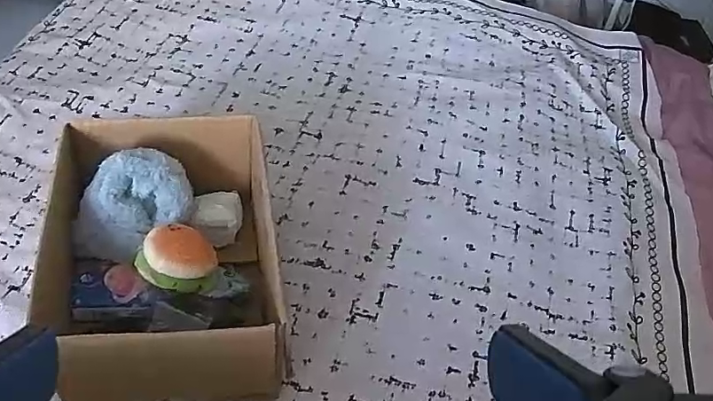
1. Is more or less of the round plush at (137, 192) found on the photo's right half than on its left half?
less
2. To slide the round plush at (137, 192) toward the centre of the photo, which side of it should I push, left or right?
left
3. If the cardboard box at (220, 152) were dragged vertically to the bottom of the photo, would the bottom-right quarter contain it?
no
